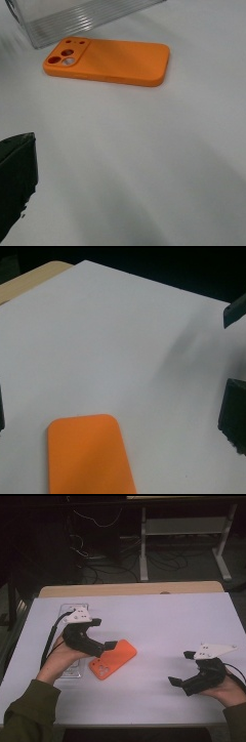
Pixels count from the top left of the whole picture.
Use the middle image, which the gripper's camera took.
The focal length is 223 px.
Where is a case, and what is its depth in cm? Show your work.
Pixel: (89, 456)
Edge pixels: (47, 454), (126, 454)
Apparent size = 126 - 47 = 79 px
Actual size ~ 7.5 cm
Distance from the camera = focal length * actual size / apparent size = 223 * 7.5 / 79 = 21.2 cm
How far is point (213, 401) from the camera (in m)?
0.282
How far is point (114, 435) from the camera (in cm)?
22.8
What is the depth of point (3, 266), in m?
2.047
